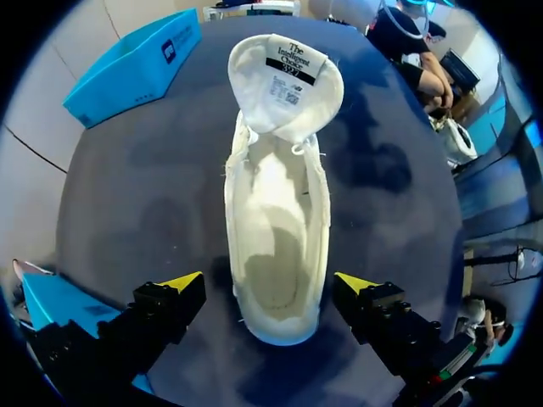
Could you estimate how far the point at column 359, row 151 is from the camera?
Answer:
About 24.4 cm
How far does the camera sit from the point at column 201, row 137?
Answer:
About 24.6 cm
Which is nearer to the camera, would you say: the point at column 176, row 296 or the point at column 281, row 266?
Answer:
The point at column 176, row 296
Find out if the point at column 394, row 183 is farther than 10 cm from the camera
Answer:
Yes
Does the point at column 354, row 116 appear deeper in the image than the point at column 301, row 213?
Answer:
Yes
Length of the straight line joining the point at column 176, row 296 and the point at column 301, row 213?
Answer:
About 15.7 cm
